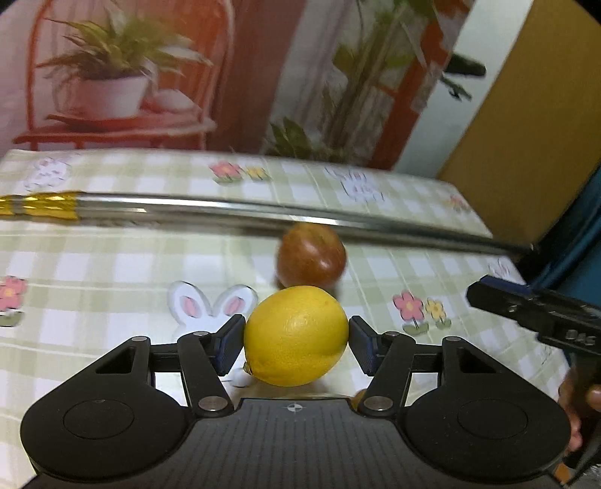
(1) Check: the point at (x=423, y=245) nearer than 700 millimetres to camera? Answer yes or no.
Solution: yes
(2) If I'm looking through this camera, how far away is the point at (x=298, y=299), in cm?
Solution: It's 13.2 centimetres away.
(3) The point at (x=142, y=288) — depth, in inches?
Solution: That's 8.2 inches.
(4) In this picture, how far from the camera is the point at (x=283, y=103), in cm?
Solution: About 52.2 centimetres.
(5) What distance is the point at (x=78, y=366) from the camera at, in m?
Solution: It's about 0.146 metres away.
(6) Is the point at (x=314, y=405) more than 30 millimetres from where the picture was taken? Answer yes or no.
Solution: yes
